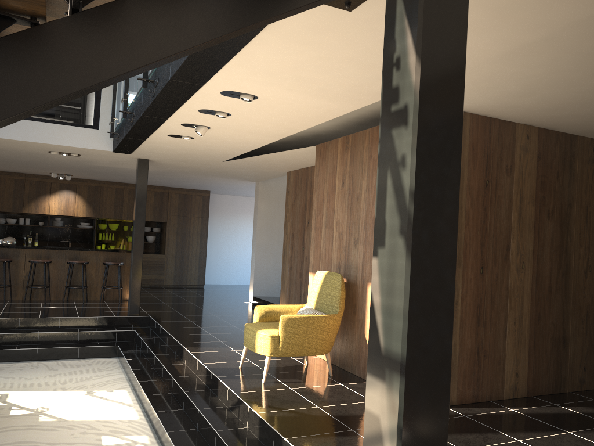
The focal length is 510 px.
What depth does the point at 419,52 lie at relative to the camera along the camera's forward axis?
1411mm

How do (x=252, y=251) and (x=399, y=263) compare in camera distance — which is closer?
(x=399, y=263)

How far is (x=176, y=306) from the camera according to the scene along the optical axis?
10199mm

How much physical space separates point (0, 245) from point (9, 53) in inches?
359

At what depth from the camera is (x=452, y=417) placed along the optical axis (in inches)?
172

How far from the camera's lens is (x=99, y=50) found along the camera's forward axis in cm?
195

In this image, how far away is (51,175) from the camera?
41.0 ft

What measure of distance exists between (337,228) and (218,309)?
468 cm

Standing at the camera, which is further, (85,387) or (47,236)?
(47,236)

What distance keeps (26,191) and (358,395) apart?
35.1 ft

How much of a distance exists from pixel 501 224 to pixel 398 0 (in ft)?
12.7

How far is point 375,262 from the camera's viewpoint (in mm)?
1531

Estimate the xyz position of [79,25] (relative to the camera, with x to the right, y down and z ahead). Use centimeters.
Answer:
(-81, -76, 192)

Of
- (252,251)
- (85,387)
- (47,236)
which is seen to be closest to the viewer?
(85,387)

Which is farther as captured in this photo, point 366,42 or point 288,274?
point 288,274

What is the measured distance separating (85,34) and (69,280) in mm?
9153

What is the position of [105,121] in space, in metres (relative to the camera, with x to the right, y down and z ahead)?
(-3.06, -1.73, 8.20)

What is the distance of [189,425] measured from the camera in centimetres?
483

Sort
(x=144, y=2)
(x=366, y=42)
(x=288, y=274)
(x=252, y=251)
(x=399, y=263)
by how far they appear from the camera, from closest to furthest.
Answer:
(x=399, y=263) → (x=144, y=2) → (x=366, y=42) → (x=288, y=274) → (x=252, y=251)

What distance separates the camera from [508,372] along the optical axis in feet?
16.4

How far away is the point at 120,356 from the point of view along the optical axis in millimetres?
7745

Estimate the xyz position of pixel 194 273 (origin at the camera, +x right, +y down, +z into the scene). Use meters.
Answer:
(-2.84, 1.19, 14.20)

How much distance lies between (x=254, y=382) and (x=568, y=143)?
13.3 feet
